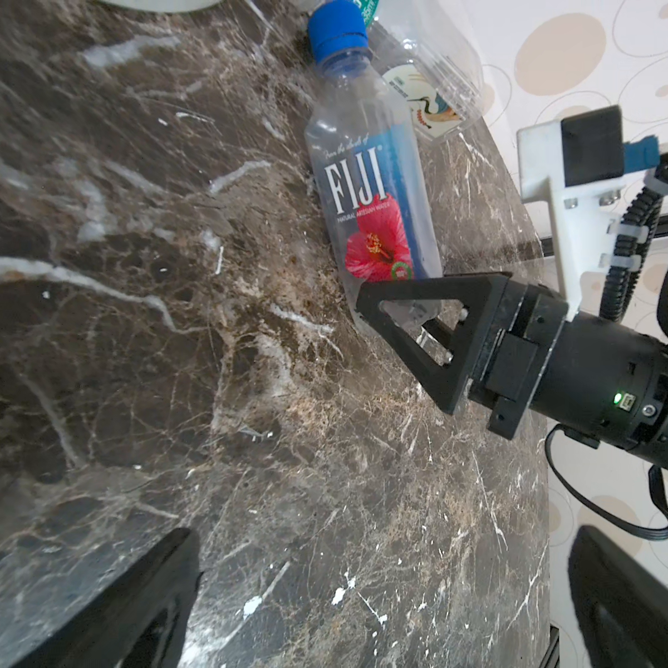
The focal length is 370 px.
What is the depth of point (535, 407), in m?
0.19
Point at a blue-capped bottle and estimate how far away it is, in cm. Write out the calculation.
Location: (358, 133)
Endpoints: (313, 169), (416, 146)
Size in pixels = √((416 - 313)² + (169 - 146)²) = 106 px
True size ≈ 6.0 cm
Depth = focal length · true size / size in pixels = 370 · 6.0 / 106 = 20.9 cm
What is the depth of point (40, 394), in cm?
11.3
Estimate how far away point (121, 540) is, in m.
0.13
